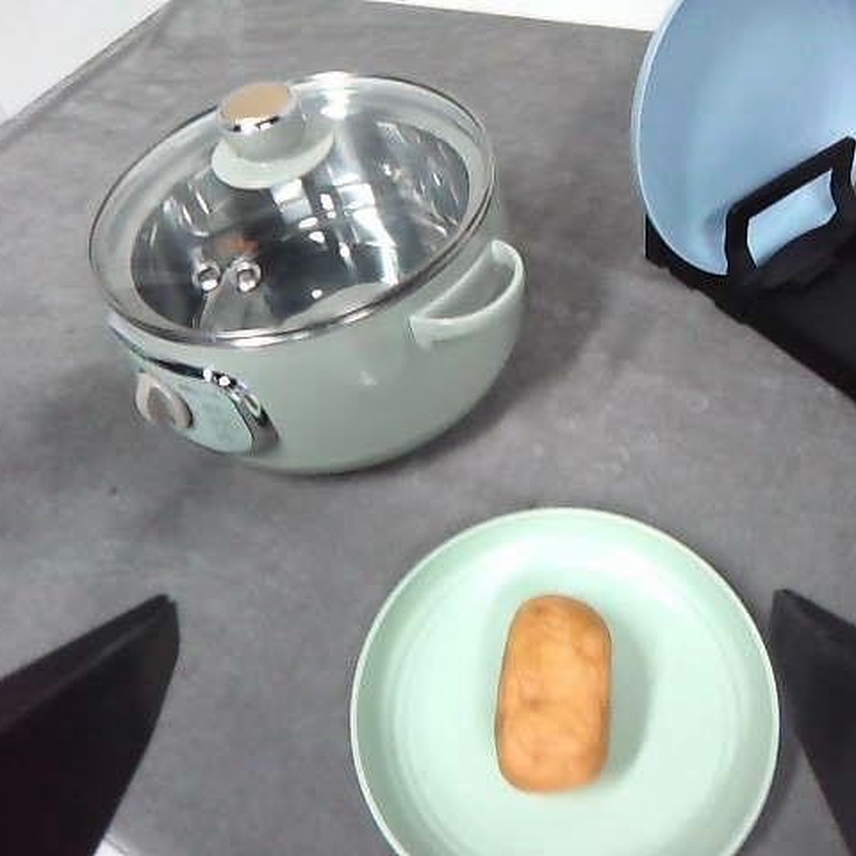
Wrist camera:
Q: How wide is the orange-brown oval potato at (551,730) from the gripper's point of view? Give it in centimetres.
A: It measures about 4.8 centimetres.
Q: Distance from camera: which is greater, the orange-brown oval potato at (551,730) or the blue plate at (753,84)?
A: That would be the blue plate.
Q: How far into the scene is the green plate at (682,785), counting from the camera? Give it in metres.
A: That's 0.368 metres.
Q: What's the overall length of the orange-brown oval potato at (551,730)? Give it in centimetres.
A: About 8.5 centimetres.
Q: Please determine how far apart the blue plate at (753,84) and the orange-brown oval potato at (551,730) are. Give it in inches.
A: ~16.4 inches
